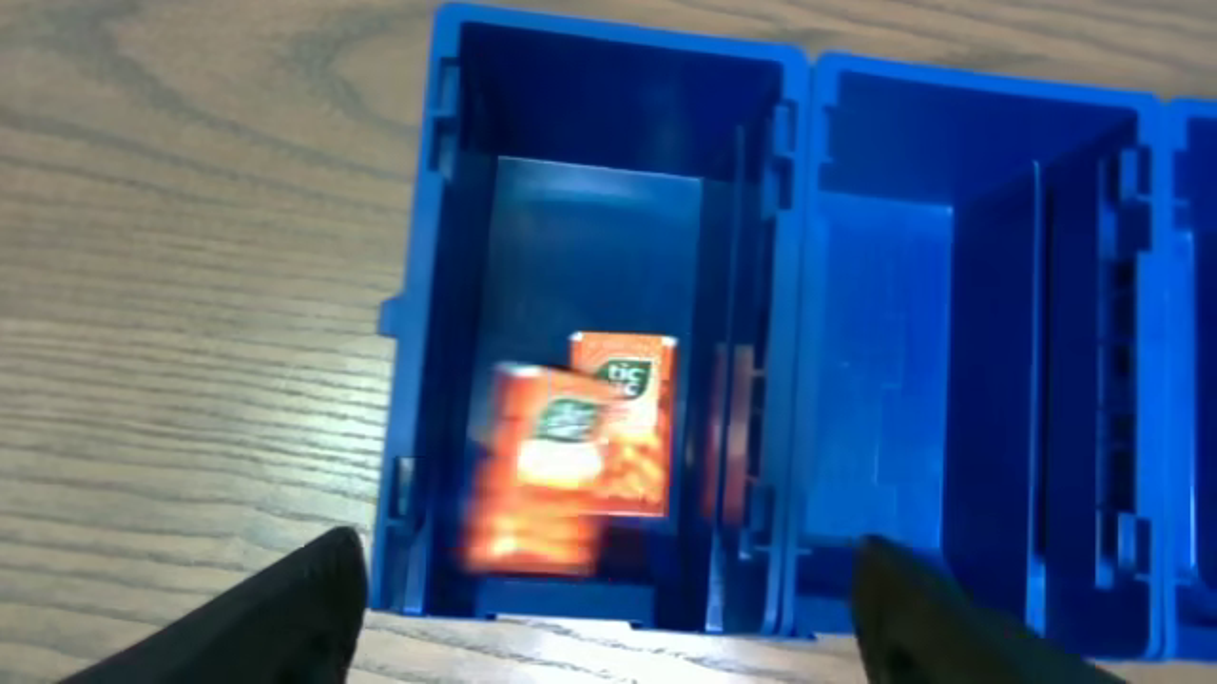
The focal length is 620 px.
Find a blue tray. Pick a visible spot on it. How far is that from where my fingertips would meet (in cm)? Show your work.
Where the fingertips would meet: pixel (596, 571), depth ≈ 9.6 cm
Blue tray: pixel (898, 225), depth ≈ 24.2 cm
Ahead = object depth − fingertip depth = 24.2 − 9.6 = 14.6 cm
Right of the fingertips ≈ 11.9 cm
Down from the fingertips ≈ -8.2 cm
Total distance = √(ahead² + right² + down²) = √(14.6² + 11.9² + (-8.2)²) = 20.5 cm
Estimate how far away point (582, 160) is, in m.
0.229
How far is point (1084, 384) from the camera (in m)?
0.174
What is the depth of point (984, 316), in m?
0.219
